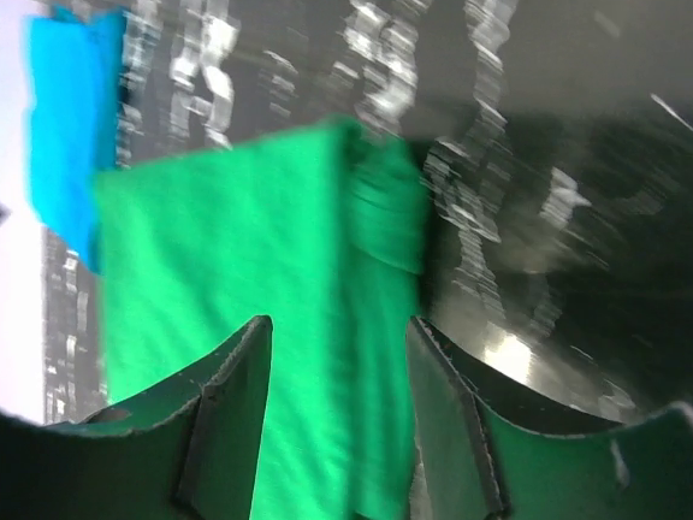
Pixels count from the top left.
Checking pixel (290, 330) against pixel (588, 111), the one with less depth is pixel (588, 111).
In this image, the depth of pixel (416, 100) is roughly 18.8 cm.
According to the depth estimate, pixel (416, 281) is 18.4 cm from the camera.
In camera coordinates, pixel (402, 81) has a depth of 19.2 cm.
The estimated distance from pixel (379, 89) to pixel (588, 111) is 8.6 cm.
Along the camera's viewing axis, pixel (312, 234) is 18.2 cm out.
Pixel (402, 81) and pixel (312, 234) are 7.3 cm apart.
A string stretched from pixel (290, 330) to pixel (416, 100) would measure 10.8 cm.
